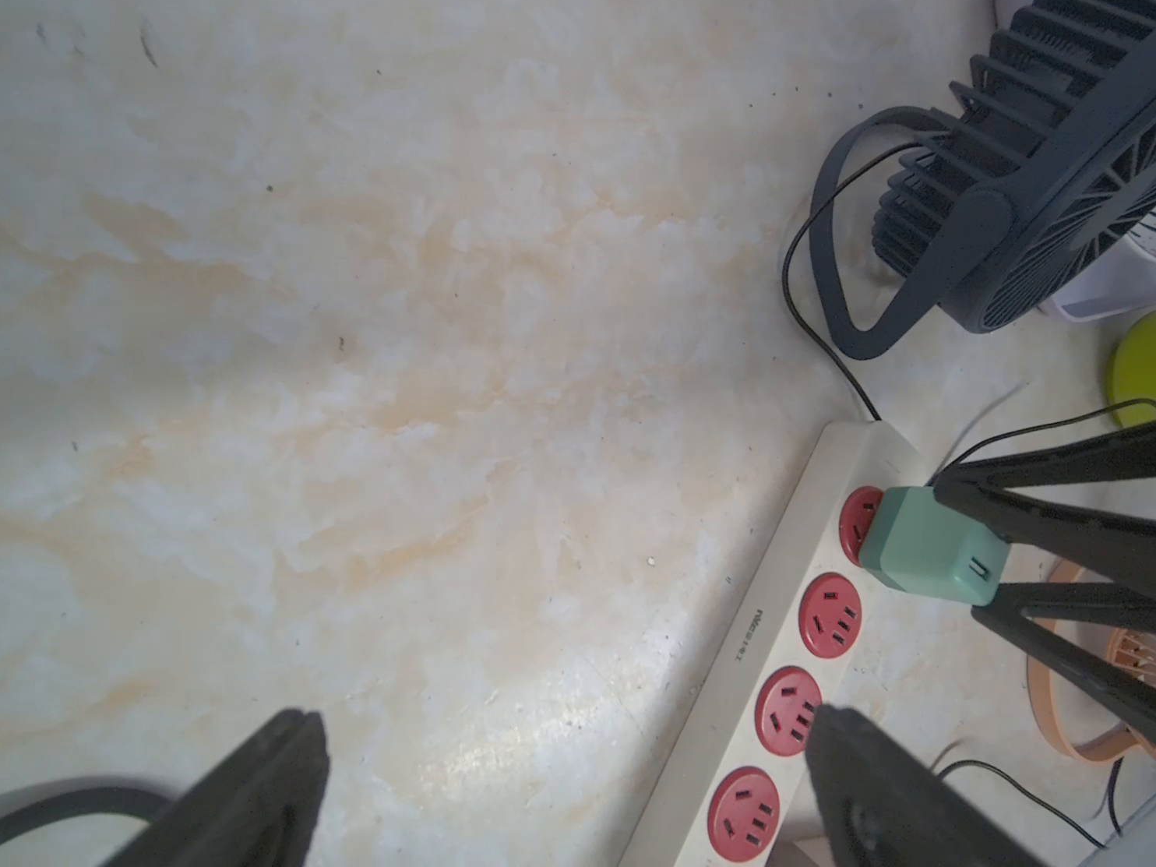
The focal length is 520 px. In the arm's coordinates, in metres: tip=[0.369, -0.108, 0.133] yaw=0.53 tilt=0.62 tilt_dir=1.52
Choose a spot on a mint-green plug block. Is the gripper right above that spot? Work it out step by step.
Mint-green plug block: at (928, 548)
Going straight down, the gripper lands at: (438, 571)
Gap right in the image ≈ 0.186 m
Gap up in the image ≈ 0.006 m
Image right, in the arm's axes = (cos(yaw), sin(yaw)) = (cos(0.53), sin(0.53)) = (0.863, 0.506)
Image up, in the arm's axes = (-sin(yaw), cos(yaw)) = (-0.506, 0.863)
Move = gap right × image right + gap up × image up = 0.186 × (0.863, 0.506) + 0.006 × (-0.506, 0.863) = (0.157, 0.099) m
New position = tip + move = (0.369, -0.108) + (0.157, 0.099) = (0.526, -0.009) m
Length of the move = √(0.157² + 0.099²) = 0.186 m
Lined up (within 0.02 m)? 0.186 ≥ 0.02, so no
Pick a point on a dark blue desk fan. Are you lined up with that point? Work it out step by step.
Dark blue desk fan: at (1081, 174)
Going straight down, the gripper lands at: (438, 571)
Gap right in the image ≈ 0.200 m
Gap up in the image ≈ 0.132 m
Image right, in the arm's axes = (cos(yaw), sin(yaw)) = (cos(0.53), sin(0.53)) = (0.863, 0.506)
Image up, in the arm's axes = (-sin(yaw), cos(yaw)) = (-0.506, 0.863)
Move = gap right × image right + gap up × image up = 0.200 × (0.863, 0.506) + 0.132 × (-0.506, 0.863) = (0.106, 0.215) m
New position = tip + move = (0.369, -0.108) + (0.106, 0.215) = (0.475, 0.107) m
Length of the move = √(0.106² + 0.215²) = 0.240 m
Lined up (within 0.02 m)? 0.240 ≥ 0.02, so no
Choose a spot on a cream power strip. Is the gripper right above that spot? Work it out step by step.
Cream power strip: at (748, 661)
Going straight down, the gripper lands at: (438, 571)
Gap right in the image ≈ 0.134 m
Gap up in the image ≈ -0.045 m
Image right, in the arm's axes = (cos(yaw), sin(yaw)) = (cos(0.53), sin(0.53)) = (0.863, 0.506)
Image up, in the arm's axes = (-sin(yaw), cos(yaw)) = (-0.506, 0.863)
Move = gap right × image right + gap up × image up = 0.134 × (0.863, 0.506) + (-0.045) × (-0.506, 0.863) = (0.138, 0.029) m
New position = tip + move = (0.369, -0.108) + (0.138, 0.029) = (0.507, -0.079) m
Length of the move = √(0.138² + 0.029²) = 0.141 m
Lined up (within 0.02 m)? 0.141 ≥ 0.02, so no
